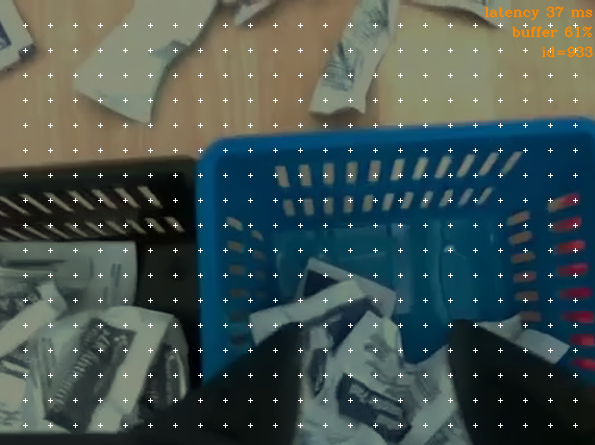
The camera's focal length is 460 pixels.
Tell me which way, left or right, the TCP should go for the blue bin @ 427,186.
right

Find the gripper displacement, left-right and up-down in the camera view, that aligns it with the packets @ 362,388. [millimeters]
left: 0 millimetres and down: 35 millimetres

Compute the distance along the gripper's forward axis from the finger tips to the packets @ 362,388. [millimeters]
about 28 millimetres

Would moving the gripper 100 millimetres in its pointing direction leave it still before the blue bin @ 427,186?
nope

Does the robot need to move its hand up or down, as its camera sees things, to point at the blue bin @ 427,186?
up

